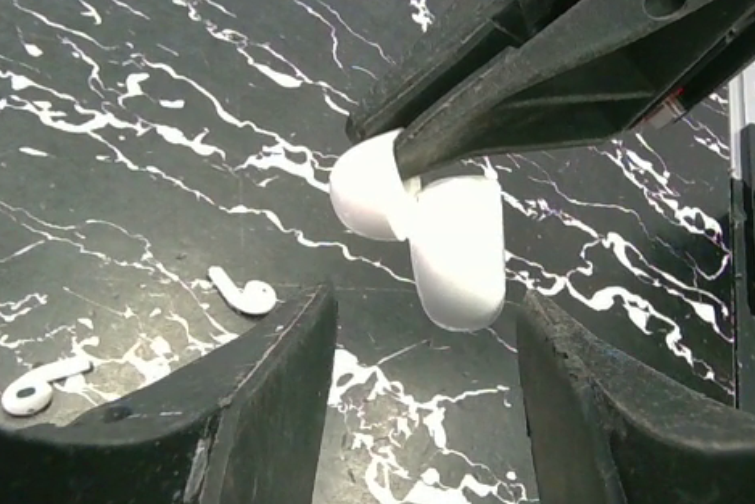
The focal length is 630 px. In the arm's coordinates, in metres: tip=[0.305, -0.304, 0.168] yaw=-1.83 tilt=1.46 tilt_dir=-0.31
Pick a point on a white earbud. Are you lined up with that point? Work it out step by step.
White earbud: at (29, 395)
Spot straight below the gripper: (423, 301)
Offset right in the picture ~ -0.092 m
Offset up in the picture ~ 0.007 m (as if seen from straight overhead; perspective puts the point's pixel below the landing spot)
Picture right, in the arm's axes = (cos(yaw), sin(yaw)) = (cos(-1.83), sin(-1.83)) = (-0.256, -0.967)
Picture up, in the arm's axes = (-sin(yaw), cos(yaw)) = (0.967, -0.256)
Move = offset right * picture right + offset up * picture up = -0.092 * (-0.256, -0.967) + 0.007 * (0.967, -0.256) = (0.030, 0.087) m
Goal = tip + move = (0.305, -0.304) + (0.030, 0.087) = (0.335, -0.217) m
Length of the move = sqrt(0.030**2 + 0.087**2) = 0.092 m
Lined up (within 0.02 m)? 0.092 >= 0.02, so no
